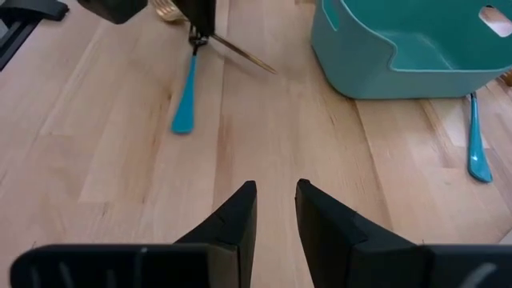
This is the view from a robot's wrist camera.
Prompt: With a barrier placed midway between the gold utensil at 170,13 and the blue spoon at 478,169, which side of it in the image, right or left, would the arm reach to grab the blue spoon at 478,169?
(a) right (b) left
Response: a

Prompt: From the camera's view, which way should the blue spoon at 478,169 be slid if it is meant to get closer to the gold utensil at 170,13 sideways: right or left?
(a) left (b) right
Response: a

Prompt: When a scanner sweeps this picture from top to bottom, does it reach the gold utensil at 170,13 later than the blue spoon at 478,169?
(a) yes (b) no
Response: b

